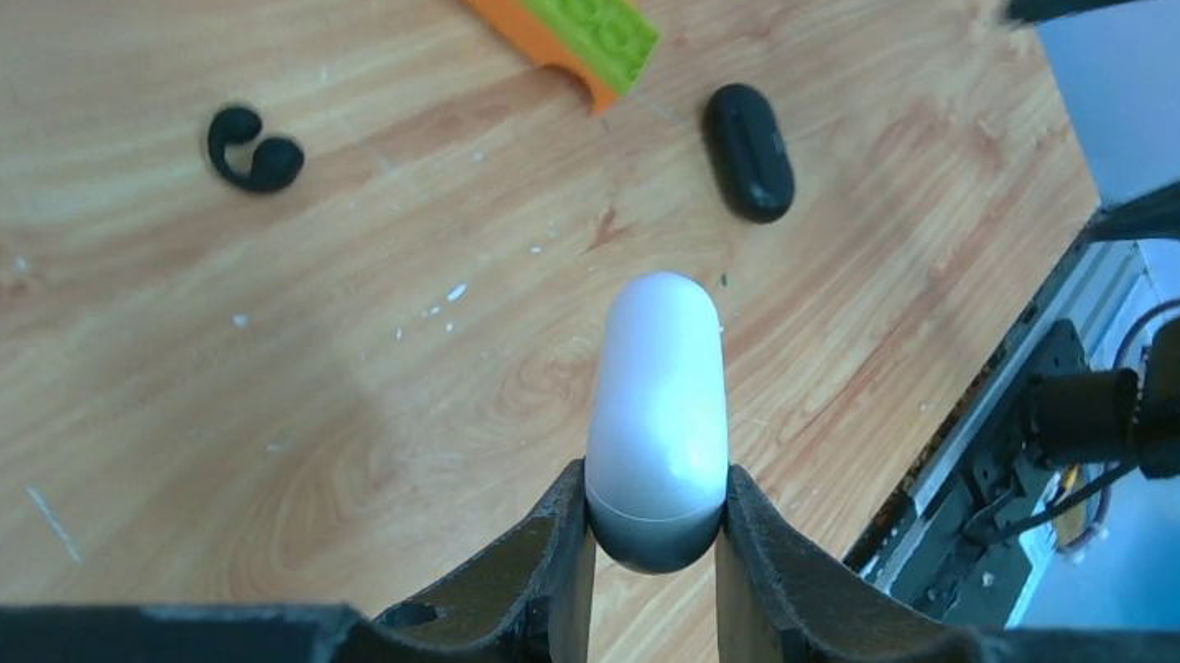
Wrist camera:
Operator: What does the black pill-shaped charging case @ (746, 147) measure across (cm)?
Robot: 3.7
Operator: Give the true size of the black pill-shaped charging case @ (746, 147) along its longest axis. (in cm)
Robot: 6.5
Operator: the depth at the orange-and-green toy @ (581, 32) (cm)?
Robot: 26.9
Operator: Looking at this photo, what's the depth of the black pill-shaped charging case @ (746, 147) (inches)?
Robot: 13.0
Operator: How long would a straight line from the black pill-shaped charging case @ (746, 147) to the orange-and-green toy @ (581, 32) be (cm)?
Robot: 9.5
